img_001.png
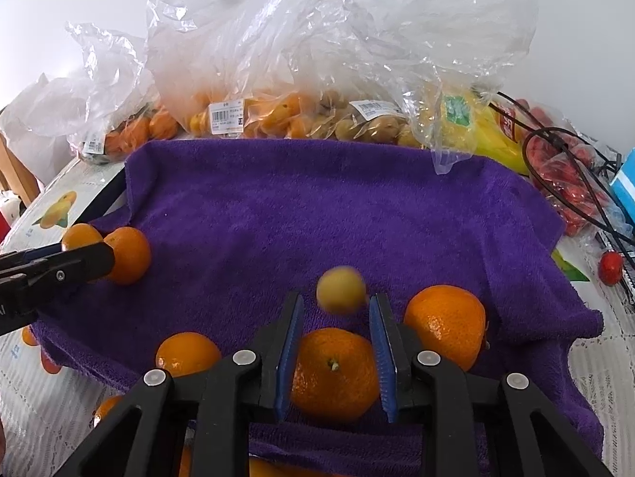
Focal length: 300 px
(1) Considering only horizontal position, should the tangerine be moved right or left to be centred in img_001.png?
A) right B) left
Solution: B)
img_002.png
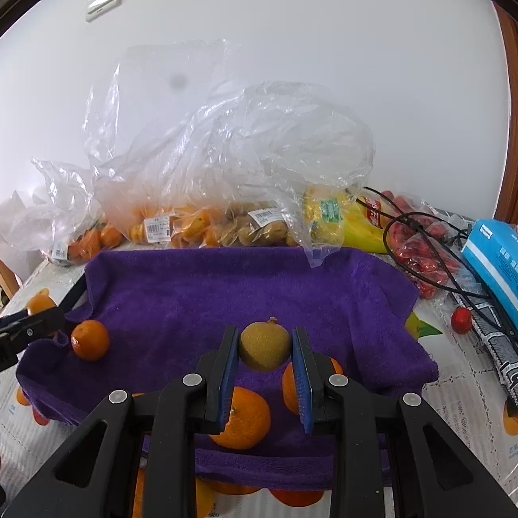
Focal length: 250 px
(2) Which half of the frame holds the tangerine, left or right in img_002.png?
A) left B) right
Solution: A)
